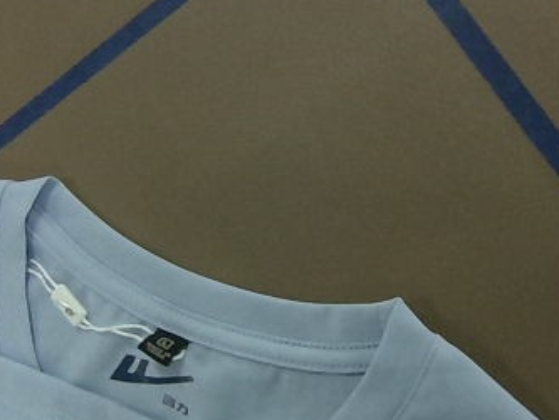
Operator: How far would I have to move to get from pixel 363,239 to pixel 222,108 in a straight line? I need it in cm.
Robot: 8.1
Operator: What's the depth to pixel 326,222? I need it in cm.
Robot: 29.5
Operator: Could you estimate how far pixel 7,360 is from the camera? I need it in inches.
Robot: 13.1
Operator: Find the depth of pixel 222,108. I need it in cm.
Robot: 31.9
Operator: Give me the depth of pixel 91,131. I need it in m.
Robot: 0.338
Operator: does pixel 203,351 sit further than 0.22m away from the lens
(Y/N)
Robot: Y.
